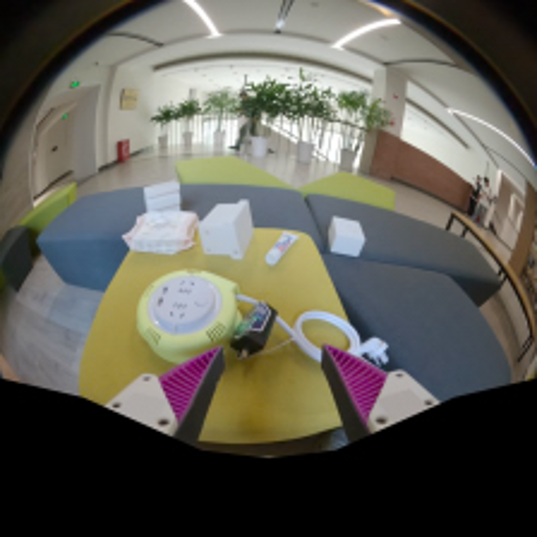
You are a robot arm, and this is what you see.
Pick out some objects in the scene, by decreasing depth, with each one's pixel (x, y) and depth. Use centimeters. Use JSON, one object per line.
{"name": "green potted plant", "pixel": [219, 104], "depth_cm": 423.6}
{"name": "green potted plant", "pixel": [190, 109], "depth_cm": 420.4}
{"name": "green potted plant", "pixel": [164, 116], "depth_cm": 419.3}
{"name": "red fire extinguisher box", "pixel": [123, 147], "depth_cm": 333.6}
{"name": "green potted plant", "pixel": [310, 106], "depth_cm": 301.9}
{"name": "green potted plant", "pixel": [351, 104], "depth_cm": 296.9}
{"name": "green potted plant", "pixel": [260, 104], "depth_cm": 292.4}
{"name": "green ottoman", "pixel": [344, 185], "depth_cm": 115.1}
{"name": "green ottoman", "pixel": [219, 169], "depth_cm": 110.5}
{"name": "white box", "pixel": [166, 202], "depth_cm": 53.3}
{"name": "white box", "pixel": [164, 188], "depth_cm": 52.2}
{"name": "white box", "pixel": [344, 233], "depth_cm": 51.0}
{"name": "white tube", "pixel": [286, 240], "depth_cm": 42.6}
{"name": "white box", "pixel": [226, 228], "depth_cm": 35.6}
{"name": "black power adapter", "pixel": [255, 327], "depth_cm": 22.9}

